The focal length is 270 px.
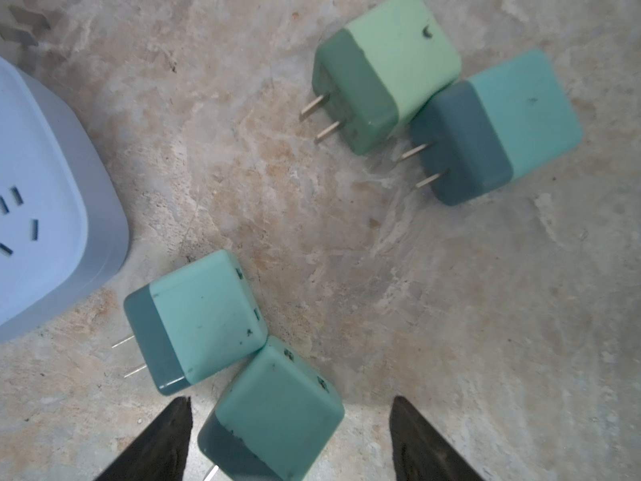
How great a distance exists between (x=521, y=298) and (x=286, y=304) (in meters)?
0.109

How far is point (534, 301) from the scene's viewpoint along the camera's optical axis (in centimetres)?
13.9

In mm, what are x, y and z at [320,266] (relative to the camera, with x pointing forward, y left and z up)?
(129, 1, -12)

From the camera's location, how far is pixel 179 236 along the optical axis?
12.3 cm

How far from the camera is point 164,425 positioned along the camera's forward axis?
0.233 feet

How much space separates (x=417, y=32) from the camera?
0.379ft

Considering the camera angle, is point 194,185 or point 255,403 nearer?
point 255,403

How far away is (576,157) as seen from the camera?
0.147 m

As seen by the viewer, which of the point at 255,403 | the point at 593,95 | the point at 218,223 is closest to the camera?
the point at 255,403

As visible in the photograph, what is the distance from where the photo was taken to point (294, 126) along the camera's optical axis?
13.4 centimetres

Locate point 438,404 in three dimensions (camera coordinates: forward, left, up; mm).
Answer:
(130, -54, -72)

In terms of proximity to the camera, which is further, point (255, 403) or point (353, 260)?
point (353, 260)

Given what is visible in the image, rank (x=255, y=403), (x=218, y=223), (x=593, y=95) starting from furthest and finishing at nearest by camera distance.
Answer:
1. (x=593, y=95)
2. (x=218, y=223)
3. (x=255, y=403)

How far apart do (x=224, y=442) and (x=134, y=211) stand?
0.105 m

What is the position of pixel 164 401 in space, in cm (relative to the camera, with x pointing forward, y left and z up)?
(11.5, 7.5, -7.2)

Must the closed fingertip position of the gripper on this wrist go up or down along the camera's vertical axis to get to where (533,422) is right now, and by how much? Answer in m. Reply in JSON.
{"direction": "down", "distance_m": 0.022}

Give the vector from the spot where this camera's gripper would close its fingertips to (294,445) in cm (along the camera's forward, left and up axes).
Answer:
(1.0, -0.4, -1.7)

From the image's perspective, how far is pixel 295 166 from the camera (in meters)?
0.132

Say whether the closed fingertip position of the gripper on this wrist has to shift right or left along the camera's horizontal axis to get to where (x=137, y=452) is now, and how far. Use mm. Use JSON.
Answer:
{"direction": "left", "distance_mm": 33}

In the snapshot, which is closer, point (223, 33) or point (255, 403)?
point (255, 403)

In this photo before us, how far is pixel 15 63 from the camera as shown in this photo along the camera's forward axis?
12.1cm

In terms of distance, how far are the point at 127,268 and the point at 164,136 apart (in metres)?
0.063

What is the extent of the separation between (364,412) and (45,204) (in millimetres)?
157

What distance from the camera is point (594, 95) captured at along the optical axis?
0.151m

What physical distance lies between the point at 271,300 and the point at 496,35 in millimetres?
160

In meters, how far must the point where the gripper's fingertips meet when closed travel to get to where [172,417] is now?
0.035

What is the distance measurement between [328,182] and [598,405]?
15.6 cm
